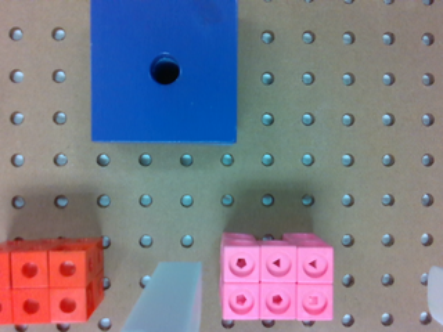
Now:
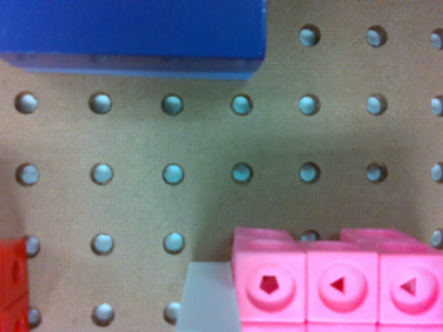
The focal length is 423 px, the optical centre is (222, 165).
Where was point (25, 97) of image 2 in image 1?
[102, 156]
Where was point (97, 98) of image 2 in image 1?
[143, 156]
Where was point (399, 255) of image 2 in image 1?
[306, 249]
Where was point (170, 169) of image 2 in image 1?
[185, 197]
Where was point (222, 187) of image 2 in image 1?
[215, 208]
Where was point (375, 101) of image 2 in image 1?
[308, 157]
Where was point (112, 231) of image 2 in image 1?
[151, 234]
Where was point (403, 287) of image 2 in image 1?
[310, 263]
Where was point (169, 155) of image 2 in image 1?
[184, 190]
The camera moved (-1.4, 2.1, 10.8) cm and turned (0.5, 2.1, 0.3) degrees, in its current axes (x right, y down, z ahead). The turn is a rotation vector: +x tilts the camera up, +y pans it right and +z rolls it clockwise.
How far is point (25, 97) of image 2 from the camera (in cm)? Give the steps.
Same point in image 1: (102, 156)
Lens distortion: small
With the camera's turn undone = (102, 156) rotated by (-0.5, -2.1, -0.3) degrees = (85, 160)
Disparity in y = 160 - 97 = 63 px
Pixels from centre = 160 - 165 = -5 px
Depth = (focal length · move down - pixels from centre · move ahead) / disparity = (423 · 2.1 - (-5) · 10.8) / 63 = (888.3 - (-54)) / 63 = 942.3 / 63 = 15.0 cm
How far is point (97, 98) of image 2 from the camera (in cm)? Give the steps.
Same point in image 1: (143, 156)
Lens distortion: small
With the camera's turn undone = (143, 156) rotated by (-0.5, -2.1, -0.3) degrees = (127, 160)
Disparity in y = 160 - 98 = 62 px
Pixels from centre = 160 - 165 = -5 px
Depth = (focal length · move down - pixels from centre · move ahead) / disparity = (423 · 2.1 - (-5) · 10.8) / 62 = (888.3 - (-54)) / 62 = 942.3 / 62 = 15.2 cm
